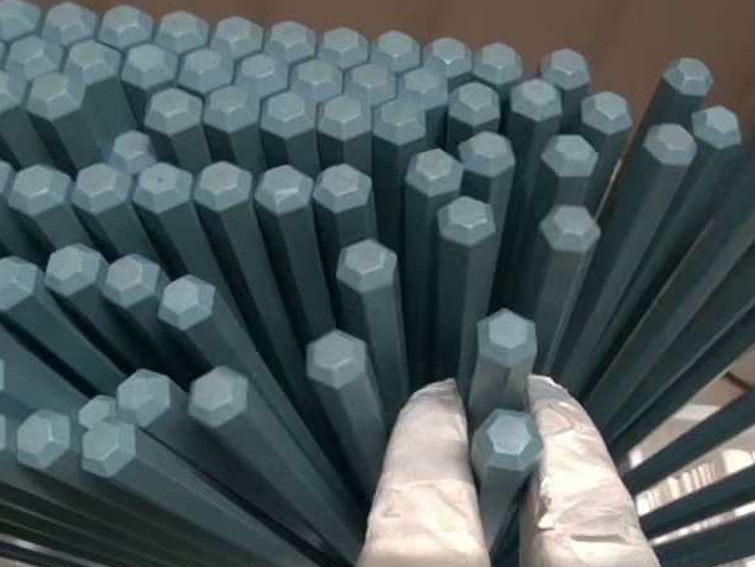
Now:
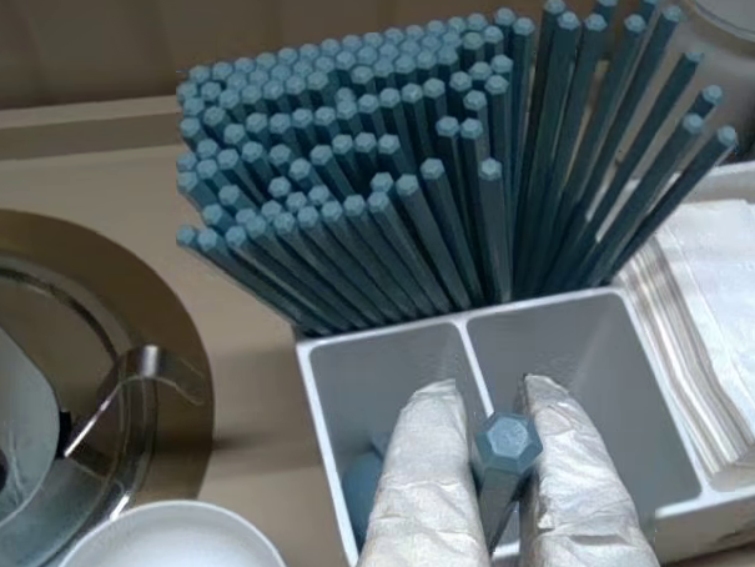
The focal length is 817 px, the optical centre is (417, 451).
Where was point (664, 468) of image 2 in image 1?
out of view
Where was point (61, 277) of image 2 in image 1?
out of view
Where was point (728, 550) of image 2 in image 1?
out of view
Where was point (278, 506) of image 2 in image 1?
out of view
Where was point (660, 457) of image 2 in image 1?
out of view
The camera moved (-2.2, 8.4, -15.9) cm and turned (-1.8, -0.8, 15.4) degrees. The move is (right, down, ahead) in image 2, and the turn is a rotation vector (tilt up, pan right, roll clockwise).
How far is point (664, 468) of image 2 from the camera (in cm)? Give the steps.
In image 1: out of view, so can't triangulate
Estimated depth ≈ 33.3 cm
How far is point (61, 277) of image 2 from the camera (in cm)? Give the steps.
In image 1: out of view, so can't triangulate
Estimated depth ≈ 48.9 cm
